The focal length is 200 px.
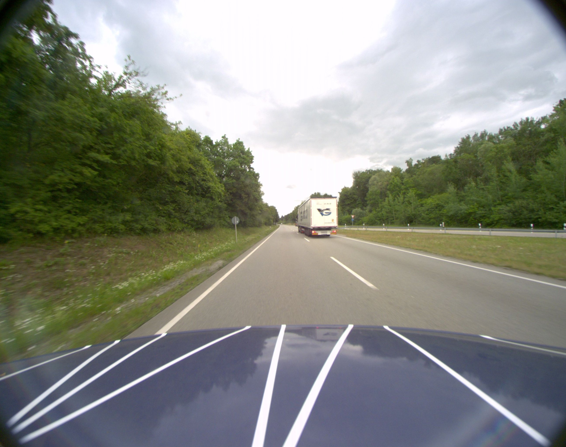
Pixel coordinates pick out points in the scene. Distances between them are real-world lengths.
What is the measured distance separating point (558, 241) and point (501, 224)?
65.1ft

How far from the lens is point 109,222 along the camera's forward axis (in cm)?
854

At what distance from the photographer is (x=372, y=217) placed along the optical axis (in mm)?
64240

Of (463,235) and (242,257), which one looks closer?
(242,257)

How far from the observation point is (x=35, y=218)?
612 cm

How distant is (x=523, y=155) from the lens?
38688mm

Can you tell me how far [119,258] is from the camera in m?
7.78

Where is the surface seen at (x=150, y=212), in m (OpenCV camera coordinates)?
(-8.22, -0.84, 12.24)

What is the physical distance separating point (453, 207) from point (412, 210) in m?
12.9

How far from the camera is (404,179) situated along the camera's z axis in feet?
231

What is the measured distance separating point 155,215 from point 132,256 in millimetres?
4653

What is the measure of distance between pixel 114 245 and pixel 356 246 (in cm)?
1266

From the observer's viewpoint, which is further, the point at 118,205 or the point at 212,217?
the point at 212,217

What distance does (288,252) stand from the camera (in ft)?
37.1

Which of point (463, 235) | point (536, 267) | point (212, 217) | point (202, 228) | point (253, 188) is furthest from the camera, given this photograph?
point (253, 188)

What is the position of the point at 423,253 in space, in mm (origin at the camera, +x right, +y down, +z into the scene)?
(6954, 1355, 9882)

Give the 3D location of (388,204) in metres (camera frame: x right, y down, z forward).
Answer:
(29.99, -6.19, 57.14)

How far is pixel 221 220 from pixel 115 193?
13698mm

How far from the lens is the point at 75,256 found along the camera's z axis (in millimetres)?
6634

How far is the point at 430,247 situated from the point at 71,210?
18.3 meters

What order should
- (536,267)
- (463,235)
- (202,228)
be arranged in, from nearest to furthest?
(536,267) → (202,228) → (463,235)

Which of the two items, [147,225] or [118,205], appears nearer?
[118,205]

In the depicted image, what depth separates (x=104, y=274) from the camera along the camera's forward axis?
21.5 feet
